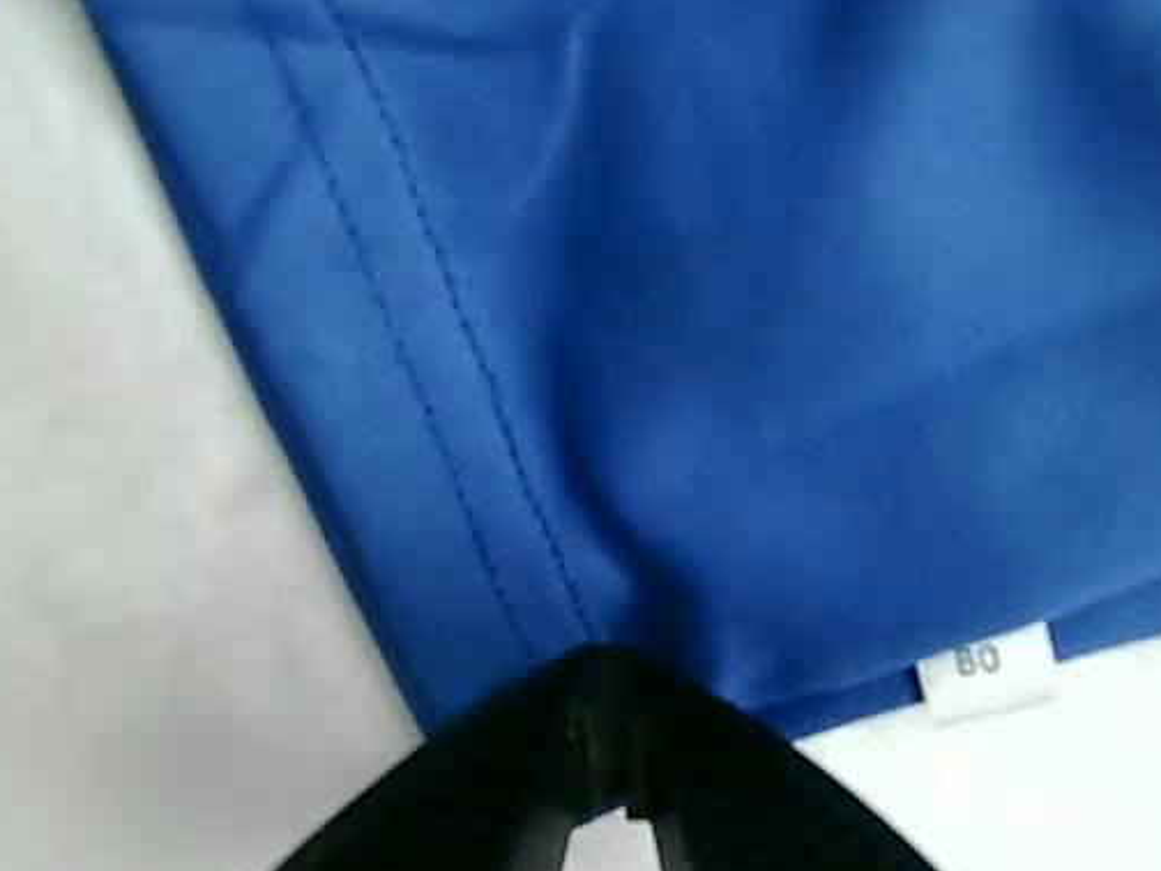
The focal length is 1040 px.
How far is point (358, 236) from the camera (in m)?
0.112
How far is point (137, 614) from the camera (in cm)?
12.5
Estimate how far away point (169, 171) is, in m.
0.110
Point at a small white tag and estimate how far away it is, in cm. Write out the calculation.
Position in the image: (980, 664)
Edge pixels: (923, 696), (1056, 657)
Span in pixels = √((1056 - 923)² + (696 - 657)²) = 139 px
Real span ≈ 1.5 cm
Depth = focal length × real span / span in pixels = 1040 × 1.5 / 139 = 11.2 cm
